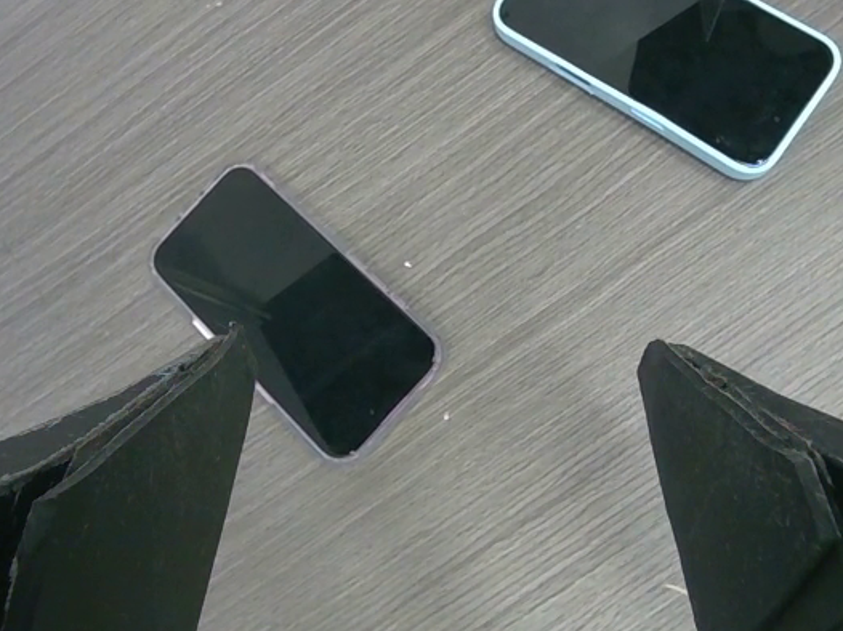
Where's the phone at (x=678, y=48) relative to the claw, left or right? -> Right!
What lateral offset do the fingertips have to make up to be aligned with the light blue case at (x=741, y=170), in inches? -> Maybe 4.9 inches right.
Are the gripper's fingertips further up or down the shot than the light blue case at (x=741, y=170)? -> In the shot, the gripper's fingertips appear further down.
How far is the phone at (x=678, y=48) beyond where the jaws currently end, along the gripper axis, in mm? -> About 199 millimetres.
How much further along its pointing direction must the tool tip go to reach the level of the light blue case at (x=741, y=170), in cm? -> Looks like 14.2 centimetres.
